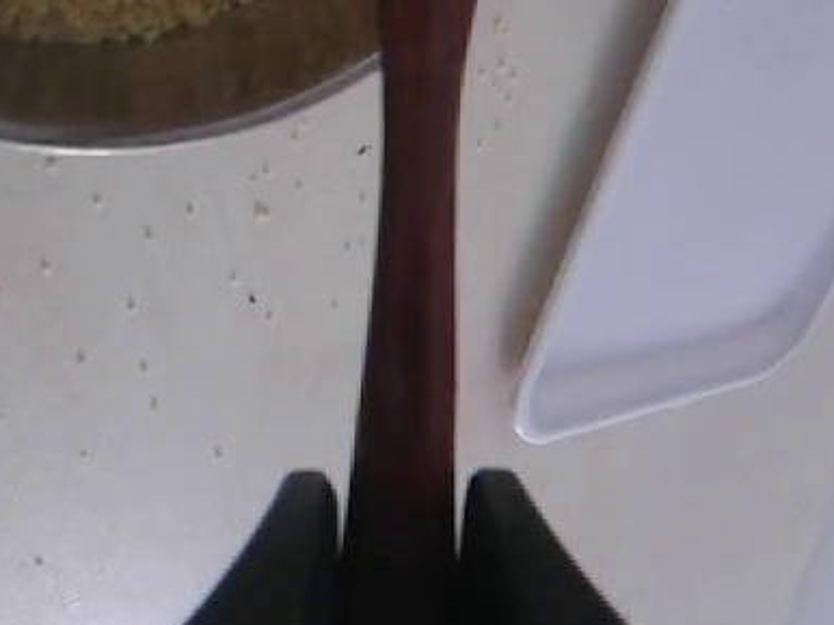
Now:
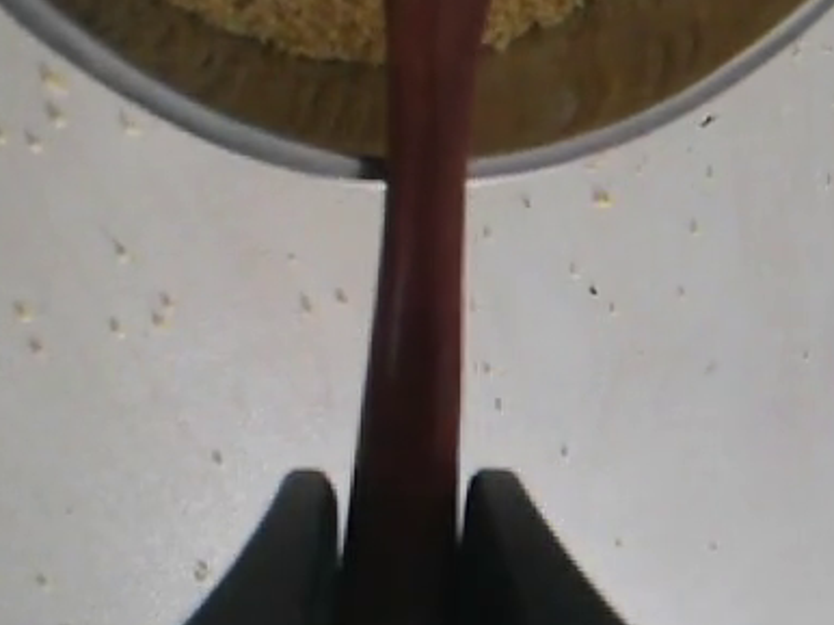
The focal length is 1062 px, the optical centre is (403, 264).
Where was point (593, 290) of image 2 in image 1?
[251, 298]
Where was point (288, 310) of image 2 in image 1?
out of view
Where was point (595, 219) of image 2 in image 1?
[255, 230]
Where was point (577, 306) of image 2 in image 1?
[236, 311]
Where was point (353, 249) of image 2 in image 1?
[9, 239]
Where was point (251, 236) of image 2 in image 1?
out of view
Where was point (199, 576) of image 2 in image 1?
out of view
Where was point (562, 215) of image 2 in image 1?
[224, 224]
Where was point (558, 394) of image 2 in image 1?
[216, 397]
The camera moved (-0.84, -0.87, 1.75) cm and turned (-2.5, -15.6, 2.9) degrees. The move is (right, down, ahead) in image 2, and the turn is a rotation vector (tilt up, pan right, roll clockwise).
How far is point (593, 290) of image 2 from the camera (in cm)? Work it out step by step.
In image 1: (251, 298)
Lens distortion: small
With the camera's turn undone = (251, 298) rotated by (2.5, 15.6, -2.9) degrees = (543, 252)
Disparity in x = 543 - 593 = -50 px
Pixels from centre = 543 - 403 = 140 px
Depth = (focal length · move right - pixels from centre · move ahead) / disparity = (1062 · (-0.84) - 140 · 1.75) / (-50) = (-892.08 - 245) / (-50) = -1137.08 / (-50) = 22.7 cm
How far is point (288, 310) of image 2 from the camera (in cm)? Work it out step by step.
In image 1: out of view, so can't triangulate
Depth ≈ 19.7 cm
